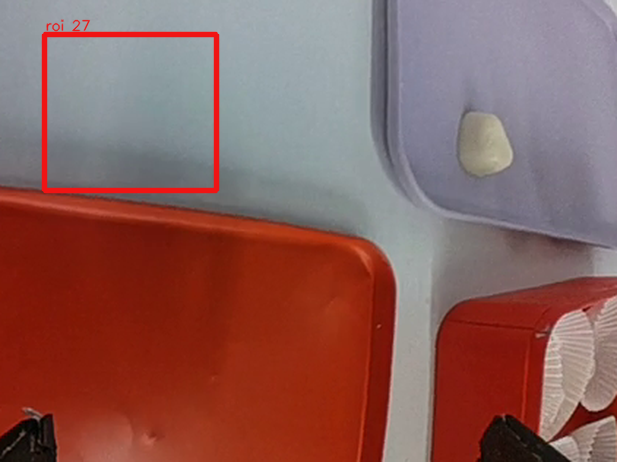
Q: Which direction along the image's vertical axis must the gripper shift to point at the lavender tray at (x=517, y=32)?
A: up
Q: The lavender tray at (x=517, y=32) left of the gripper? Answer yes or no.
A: no
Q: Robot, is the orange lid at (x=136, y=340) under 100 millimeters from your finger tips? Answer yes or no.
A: yes
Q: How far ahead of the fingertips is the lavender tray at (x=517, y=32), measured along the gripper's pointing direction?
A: around 237 millimeters
